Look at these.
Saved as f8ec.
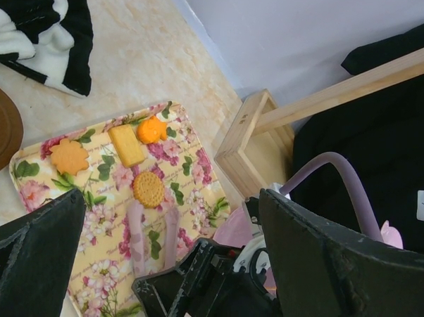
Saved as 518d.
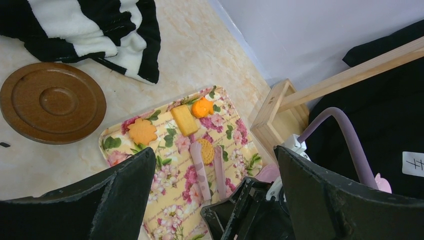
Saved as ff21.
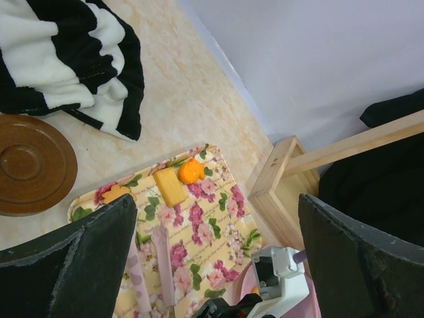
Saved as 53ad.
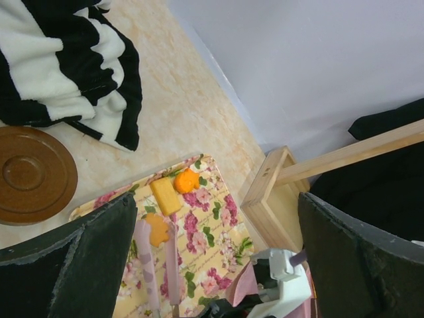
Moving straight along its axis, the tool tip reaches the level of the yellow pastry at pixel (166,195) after 156 mm.
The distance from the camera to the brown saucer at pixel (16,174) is 299 mm.
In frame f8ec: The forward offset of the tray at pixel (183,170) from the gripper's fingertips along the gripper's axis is 201 mm.
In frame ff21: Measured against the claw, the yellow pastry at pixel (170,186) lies left.
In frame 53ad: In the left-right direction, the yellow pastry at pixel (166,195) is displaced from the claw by 74 mm to the left.
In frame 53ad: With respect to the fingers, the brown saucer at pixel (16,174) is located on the left.
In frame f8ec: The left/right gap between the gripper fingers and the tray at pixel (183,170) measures 21 mm to the right.
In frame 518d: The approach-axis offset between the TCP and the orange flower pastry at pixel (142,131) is 118 mm.
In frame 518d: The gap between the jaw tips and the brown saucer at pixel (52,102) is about 242 mm.
